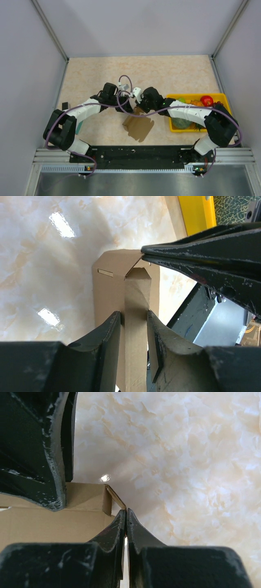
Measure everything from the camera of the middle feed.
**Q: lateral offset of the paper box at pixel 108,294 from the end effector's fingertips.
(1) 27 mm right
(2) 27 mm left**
2

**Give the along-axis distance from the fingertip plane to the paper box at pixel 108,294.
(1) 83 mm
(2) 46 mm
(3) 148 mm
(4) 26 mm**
4

